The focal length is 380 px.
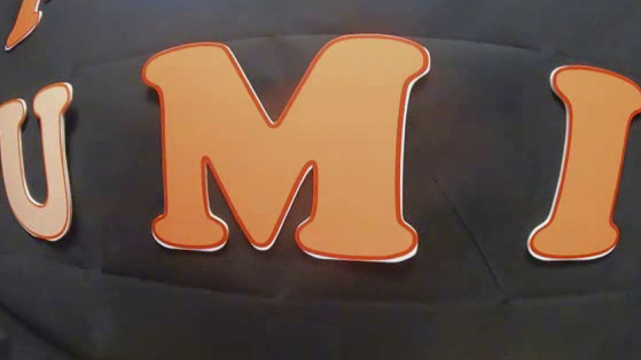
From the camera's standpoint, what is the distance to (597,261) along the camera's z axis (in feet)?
1.33

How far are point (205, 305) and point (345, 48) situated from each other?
1.438 feet

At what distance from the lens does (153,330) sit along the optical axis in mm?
531

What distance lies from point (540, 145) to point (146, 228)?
1.765 feet

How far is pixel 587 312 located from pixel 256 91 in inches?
23.57

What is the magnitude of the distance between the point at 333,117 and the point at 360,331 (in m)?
0.33

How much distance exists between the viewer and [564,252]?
16.11 inches

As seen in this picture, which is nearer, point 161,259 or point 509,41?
point 509,41

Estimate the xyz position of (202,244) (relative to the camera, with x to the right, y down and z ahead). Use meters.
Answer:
(-0.159, 0.094, 0.467)

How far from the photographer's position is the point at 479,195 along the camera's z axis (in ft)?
1.35

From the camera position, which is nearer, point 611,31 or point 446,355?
point 611,31

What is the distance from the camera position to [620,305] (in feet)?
1.36

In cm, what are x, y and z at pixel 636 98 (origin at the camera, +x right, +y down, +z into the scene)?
(41.8, -15.0, 34.8)

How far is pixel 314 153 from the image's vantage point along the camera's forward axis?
1.377ft

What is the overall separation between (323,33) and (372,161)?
0.595 feet

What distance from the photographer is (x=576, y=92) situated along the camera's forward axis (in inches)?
14.36

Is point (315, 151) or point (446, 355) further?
point (446, 355)

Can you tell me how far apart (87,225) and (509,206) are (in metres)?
0.61

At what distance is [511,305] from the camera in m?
0.44

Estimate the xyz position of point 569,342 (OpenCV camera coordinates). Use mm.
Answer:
(409, 285, 443)

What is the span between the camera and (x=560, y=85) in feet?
1.21
